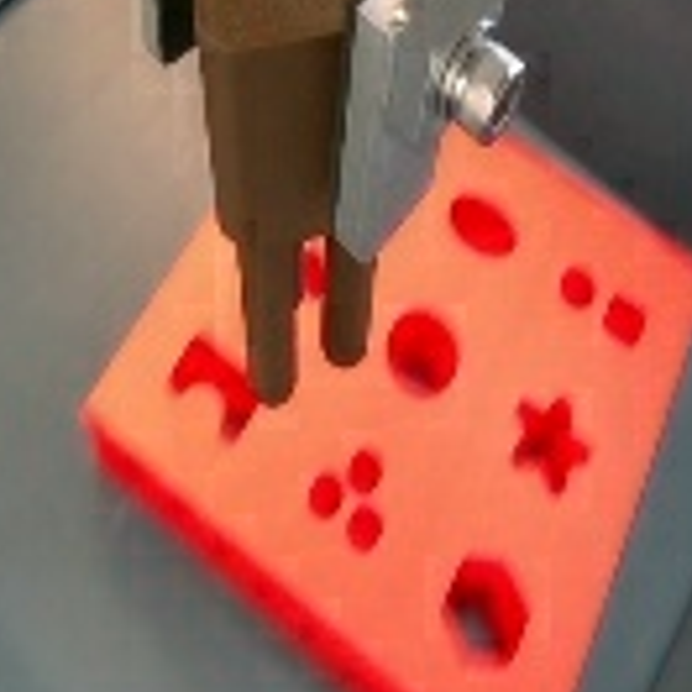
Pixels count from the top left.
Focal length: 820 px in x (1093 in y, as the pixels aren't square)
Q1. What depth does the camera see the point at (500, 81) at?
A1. Depth: 108mm.

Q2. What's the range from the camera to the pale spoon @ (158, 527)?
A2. There isn't a pale spoon in this view.

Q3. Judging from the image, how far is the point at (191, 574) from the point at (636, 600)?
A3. Around 221mm, point to point.

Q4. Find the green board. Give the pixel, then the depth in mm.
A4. This image doesn't seem to have a green board in it.

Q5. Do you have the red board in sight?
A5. yes

